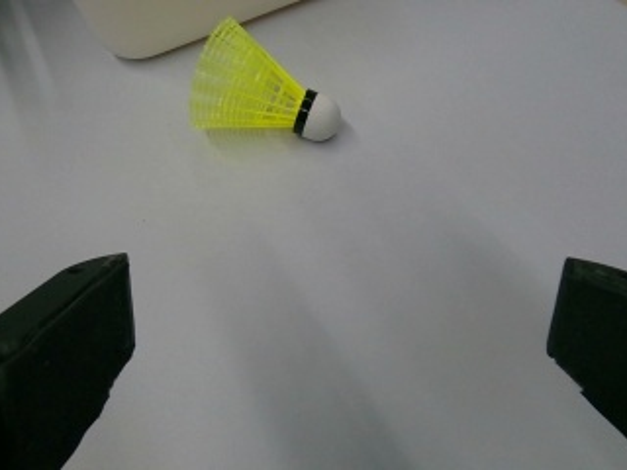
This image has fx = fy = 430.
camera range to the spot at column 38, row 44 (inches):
12.8
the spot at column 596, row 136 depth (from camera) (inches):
9.9
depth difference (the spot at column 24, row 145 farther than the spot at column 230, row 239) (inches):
1.7
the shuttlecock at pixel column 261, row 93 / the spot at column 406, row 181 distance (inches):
3.7
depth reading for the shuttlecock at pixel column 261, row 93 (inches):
9.2
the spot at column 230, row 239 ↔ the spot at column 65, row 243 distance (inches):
3.6
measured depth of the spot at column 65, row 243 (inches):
8.9
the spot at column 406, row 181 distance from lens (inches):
9.4
